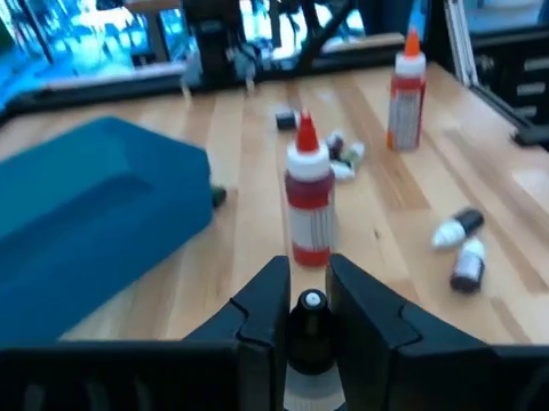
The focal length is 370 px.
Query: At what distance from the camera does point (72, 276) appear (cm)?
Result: The camera is 25 centimetres from point (72, 276).
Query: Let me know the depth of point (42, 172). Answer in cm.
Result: Close to 38 centimetres.
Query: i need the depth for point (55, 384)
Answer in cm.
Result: 3 centimetres.
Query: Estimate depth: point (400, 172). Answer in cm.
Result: The camera is 37 centimetres from point (400, 172).
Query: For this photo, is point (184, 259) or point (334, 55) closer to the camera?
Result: It's point (184, 259).
